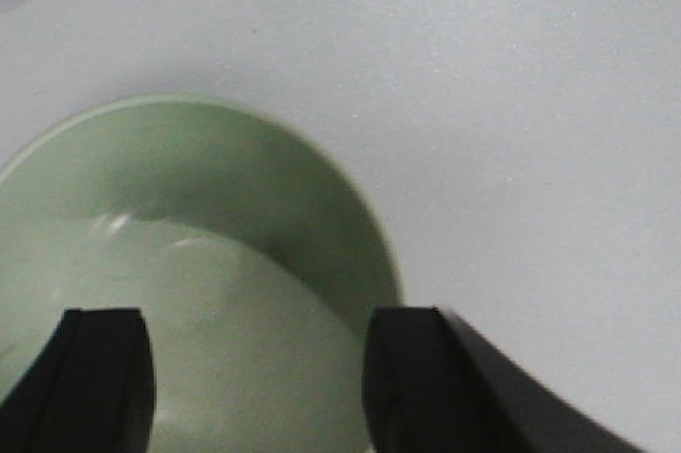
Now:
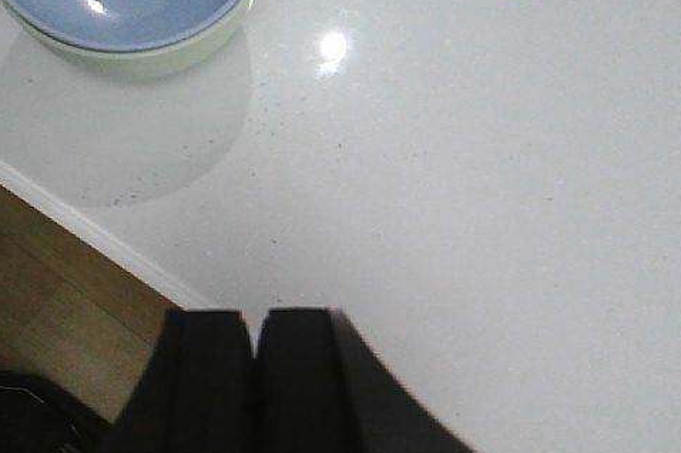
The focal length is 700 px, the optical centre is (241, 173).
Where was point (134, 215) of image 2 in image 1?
out of view
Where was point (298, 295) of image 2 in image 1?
out of view
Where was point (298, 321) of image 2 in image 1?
on the gripper
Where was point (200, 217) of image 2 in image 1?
out of view
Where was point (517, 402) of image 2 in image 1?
out of view
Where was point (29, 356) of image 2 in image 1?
hidden
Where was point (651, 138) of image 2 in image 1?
out of view
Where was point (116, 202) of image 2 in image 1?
out of view
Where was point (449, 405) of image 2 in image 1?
out of view
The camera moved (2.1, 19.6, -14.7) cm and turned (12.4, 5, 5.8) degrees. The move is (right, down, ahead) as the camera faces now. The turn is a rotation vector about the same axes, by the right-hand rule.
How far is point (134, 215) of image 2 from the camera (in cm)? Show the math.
Match in image 1: out of view, so can't triangulate
Estimated depth ≈ 34.5 cm
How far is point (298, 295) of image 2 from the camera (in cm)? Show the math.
Match in image 1: out of view, so can't triangulate
Estimated depth ≈ 32.9 cm
